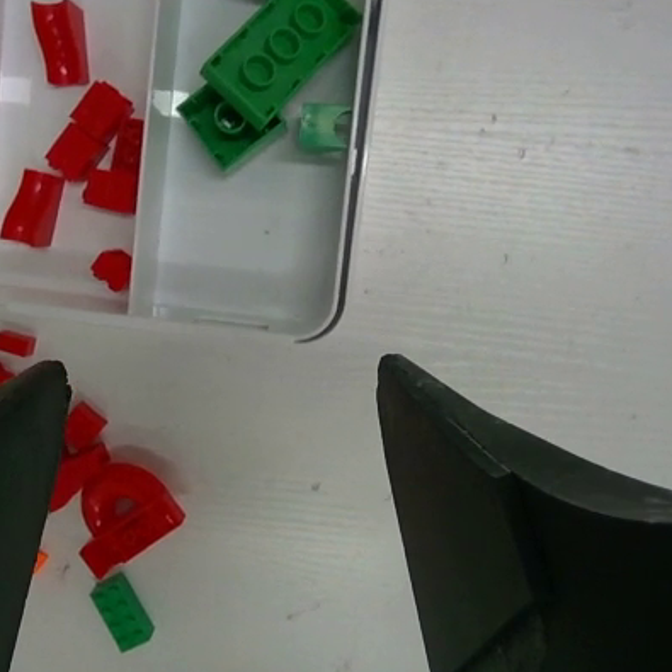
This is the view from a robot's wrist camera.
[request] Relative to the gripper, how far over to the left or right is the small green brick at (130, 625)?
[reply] 0.048m to the left
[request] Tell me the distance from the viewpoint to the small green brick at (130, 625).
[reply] 0.309m
